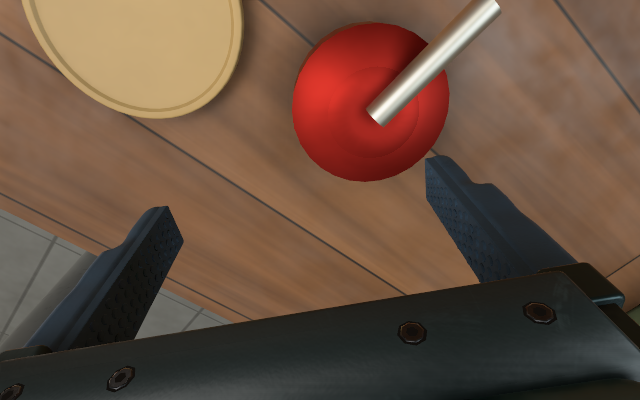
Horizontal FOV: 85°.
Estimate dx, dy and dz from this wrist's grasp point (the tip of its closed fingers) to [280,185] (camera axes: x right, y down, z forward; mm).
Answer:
(-23, -12, 130)

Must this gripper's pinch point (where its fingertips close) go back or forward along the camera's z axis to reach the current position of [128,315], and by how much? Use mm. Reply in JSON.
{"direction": "back", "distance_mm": 41}

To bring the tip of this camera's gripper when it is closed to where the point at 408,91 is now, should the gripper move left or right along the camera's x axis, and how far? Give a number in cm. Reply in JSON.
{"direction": "right", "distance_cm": 5.8}

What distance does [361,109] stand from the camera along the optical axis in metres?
0.209

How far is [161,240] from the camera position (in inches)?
5.50

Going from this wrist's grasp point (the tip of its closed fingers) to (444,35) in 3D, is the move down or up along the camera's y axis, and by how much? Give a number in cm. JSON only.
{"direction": "up", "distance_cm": 8.6}

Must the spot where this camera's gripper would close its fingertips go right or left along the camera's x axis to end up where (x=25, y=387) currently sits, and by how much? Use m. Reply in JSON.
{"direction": "left", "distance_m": 0.043}

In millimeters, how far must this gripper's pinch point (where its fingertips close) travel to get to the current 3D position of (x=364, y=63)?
97

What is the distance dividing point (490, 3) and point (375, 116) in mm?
76

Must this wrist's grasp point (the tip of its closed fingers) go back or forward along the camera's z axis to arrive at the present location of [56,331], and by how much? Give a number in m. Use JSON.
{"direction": "back", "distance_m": 0.061}

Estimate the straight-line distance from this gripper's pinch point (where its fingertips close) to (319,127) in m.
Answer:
0.079

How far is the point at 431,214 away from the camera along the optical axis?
30.1 cm

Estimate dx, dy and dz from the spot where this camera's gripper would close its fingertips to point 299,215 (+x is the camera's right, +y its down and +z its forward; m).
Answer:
(-0.008, 0.013, 0.144)

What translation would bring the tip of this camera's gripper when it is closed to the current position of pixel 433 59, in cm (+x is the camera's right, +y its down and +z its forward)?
(6.9, -7.5, 3.0)

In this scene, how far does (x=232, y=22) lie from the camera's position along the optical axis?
0.213 m

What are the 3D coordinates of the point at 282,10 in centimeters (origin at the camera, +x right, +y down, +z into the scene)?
(-2.4, -12.1, 22.2)

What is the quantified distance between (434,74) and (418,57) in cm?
1.3

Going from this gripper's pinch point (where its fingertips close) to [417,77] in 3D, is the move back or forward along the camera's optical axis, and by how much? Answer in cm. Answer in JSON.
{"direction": "forward", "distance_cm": 3.5}

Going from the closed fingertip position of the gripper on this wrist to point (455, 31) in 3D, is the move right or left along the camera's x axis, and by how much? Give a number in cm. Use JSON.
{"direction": "right", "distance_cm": 7.9}
